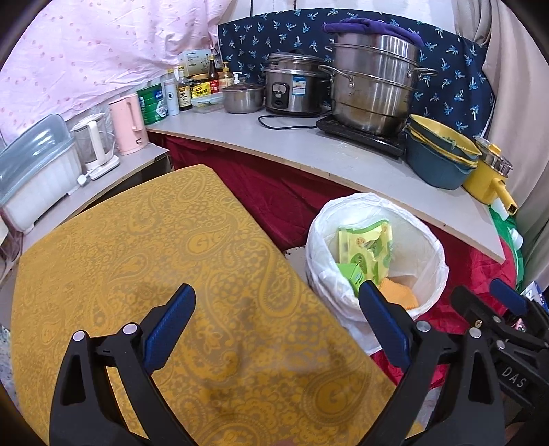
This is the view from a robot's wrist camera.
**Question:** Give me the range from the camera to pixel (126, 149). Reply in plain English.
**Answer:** The distance from the camera to pixel (126, 149) is 67.8 centimetres.

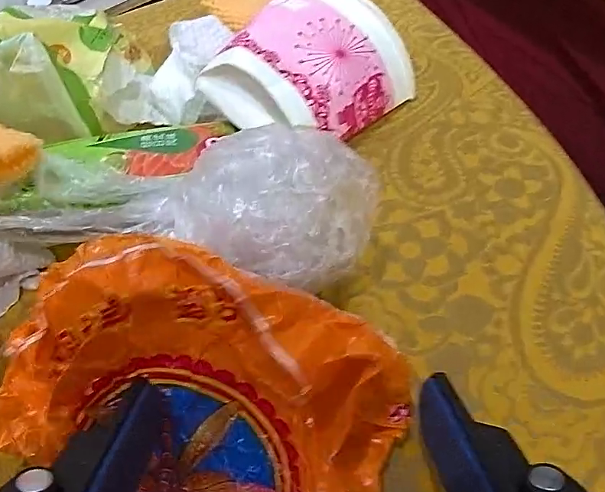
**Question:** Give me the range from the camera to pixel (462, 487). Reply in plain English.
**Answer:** The distance from the camera to pixel (462, 487) is 8.0 centimetres.

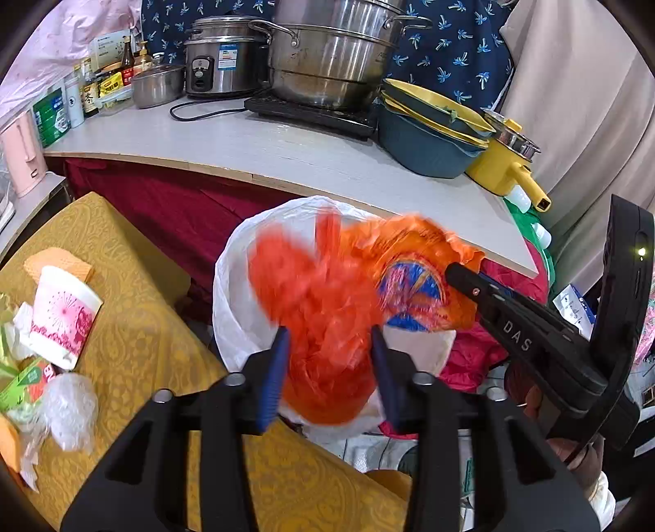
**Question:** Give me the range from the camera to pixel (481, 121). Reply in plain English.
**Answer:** The distance from the camera to pixel (481, 121) is 39.9 centimetres.

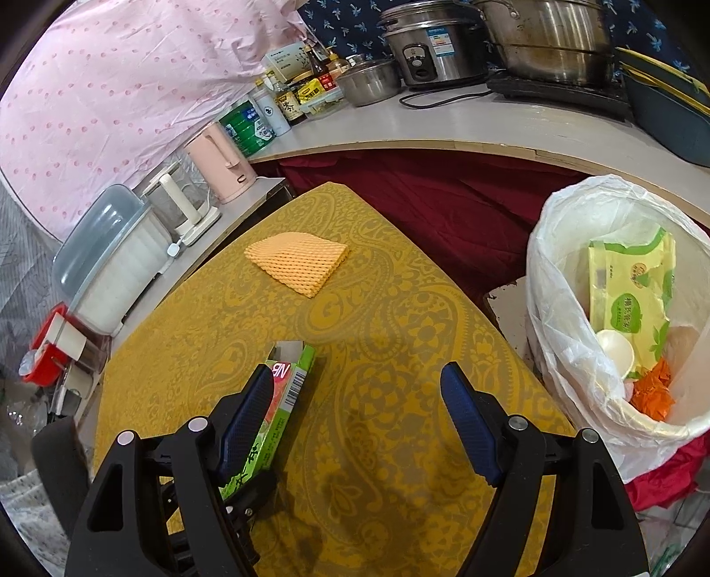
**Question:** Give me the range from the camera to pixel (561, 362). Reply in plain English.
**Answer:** The distance from the camera to pixel (561, 362) is 13.0 centimetres.

